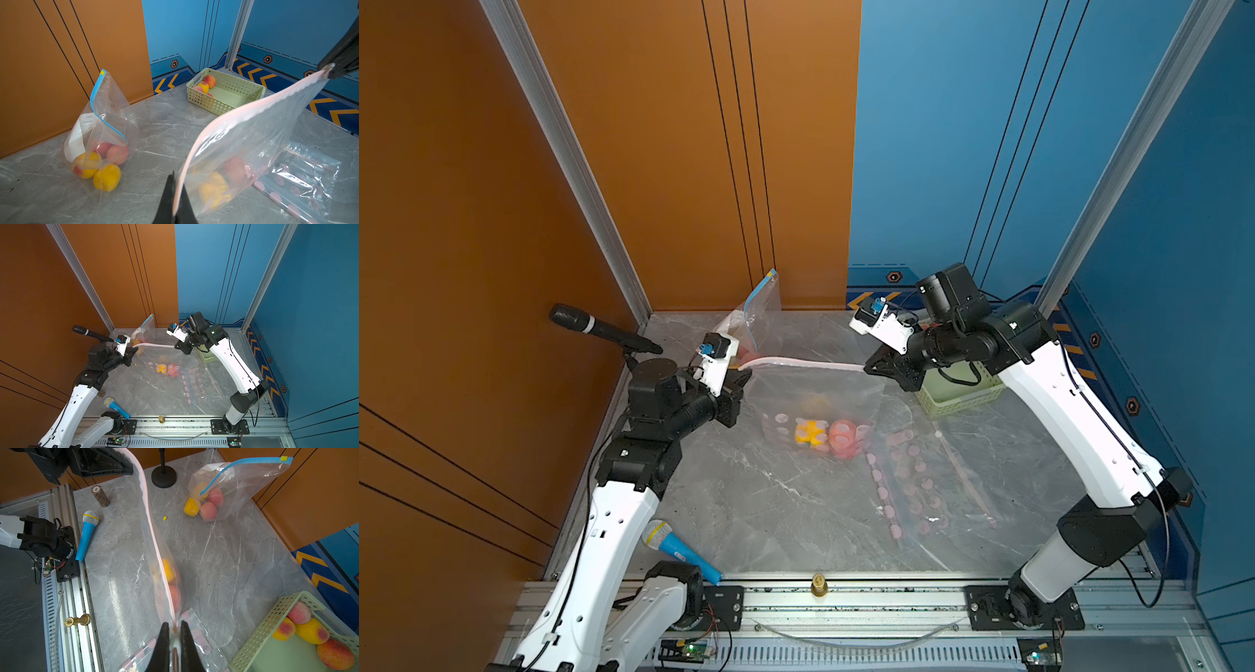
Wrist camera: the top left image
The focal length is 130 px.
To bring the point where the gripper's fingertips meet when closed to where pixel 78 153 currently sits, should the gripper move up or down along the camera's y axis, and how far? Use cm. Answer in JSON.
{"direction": "down", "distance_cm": 3.6}

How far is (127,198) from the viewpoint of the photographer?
1.119 feet

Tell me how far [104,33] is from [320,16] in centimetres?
83.4

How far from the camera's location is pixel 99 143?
0.864 ft

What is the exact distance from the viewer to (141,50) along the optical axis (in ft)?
1.681

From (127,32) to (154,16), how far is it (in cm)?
12.2

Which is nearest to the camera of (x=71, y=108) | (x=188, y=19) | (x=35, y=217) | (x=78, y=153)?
(x=78, y=153)

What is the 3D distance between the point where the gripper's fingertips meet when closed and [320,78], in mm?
189

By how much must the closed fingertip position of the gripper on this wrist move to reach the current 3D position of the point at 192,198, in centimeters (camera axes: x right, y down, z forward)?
(2.3, 6.2, 7.4)

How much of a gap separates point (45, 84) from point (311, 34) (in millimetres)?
1036

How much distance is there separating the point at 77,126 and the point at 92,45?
0.879 ft

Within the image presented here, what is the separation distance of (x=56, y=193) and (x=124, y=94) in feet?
1.238

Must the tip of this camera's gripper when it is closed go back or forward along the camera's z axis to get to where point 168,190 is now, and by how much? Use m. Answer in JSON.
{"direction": "back", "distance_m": 0.019}

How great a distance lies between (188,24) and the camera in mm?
573

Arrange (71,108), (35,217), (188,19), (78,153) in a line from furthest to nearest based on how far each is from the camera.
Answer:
(188,19)
(71,108)
(35,217)
(78,153)

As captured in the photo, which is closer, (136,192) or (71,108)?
(136,192)

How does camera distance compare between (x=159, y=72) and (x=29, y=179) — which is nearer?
(x=29, y=179)

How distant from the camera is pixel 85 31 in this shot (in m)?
0.383

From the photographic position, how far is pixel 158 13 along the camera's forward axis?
0.476 meters

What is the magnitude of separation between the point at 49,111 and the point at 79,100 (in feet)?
0.311

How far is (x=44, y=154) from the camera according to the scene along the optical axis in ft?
1.394

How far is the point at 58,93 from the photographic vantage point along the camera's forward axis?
427 mm

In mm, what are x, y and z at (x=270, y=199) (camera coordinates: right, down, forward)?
(261, 231, 343)

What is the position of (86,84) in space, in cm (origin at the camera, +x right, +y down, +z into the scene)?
(-32.9, -8.6, 46.3)

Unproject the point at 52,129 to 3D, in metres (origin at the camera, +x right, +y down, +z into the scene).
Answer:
(-0.475, 0.074, 0.482)

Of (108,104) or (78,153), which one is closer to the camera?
(78,153)

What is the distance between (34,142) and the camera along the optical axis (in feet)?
1.535
